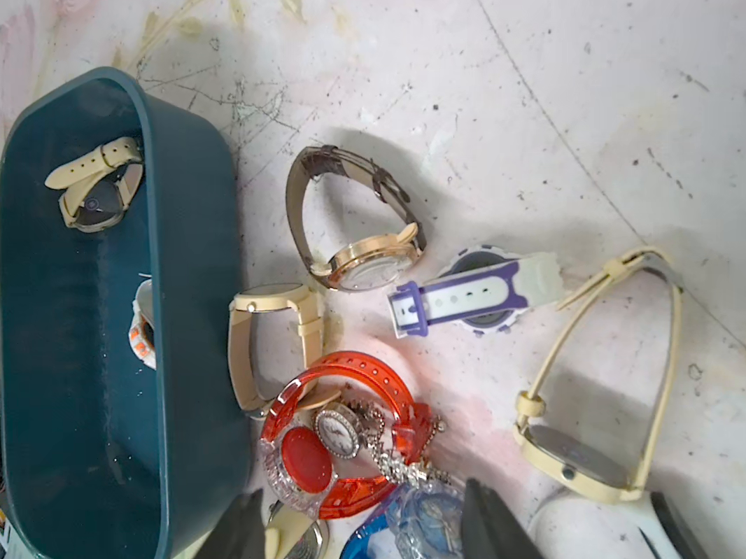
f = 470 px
Q: If a loop walks image rows from top to bottom, which of the blue watch at (429,533) or the brown-strapped watch at (348,217) does it hit first?
A: the brown-strapped watch
Q: Would moving the red watch at (306,460) leftward in the camera view bring it horizontally closer to the blue watch at (429,533)?
A: no
